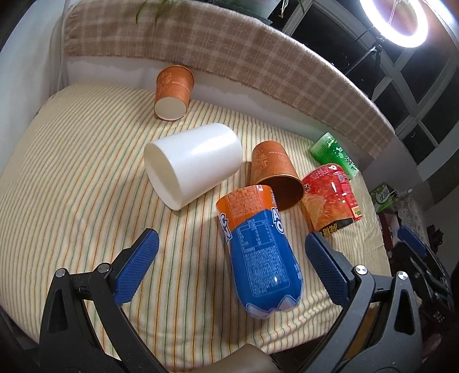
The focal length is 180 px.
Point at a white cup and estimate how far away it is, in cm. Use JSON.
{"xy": [195, 163], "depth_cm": 15.7}
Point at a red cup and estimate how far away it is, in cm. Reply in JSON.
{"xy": [329, 197], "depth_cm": 21.7}
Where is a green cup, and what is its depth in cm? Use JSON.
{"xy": [334, 153], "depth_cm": 33.7}
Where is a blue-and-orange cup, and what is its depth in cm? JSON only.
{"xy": [258, 249], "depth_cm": 13.4}
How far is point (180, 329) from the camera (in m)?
0.122
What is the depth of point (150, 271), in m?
0.146
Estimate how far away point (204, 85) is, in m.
0.312
